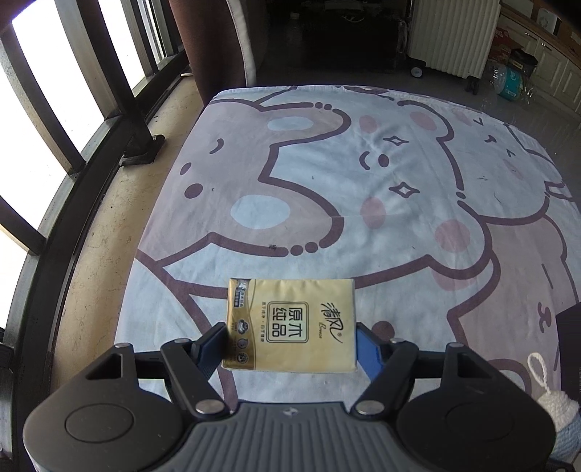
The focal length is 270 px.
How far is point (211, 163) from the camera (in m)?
0.332
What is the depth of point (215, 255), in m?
0.267
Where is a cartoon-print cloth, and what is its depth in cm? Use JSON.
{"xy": [450, 218], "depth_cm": 27.0}
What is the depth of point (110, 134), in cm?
32.0
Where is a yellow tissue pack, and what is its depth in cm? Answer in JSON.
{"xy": [283, 325], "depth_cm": 13.9}
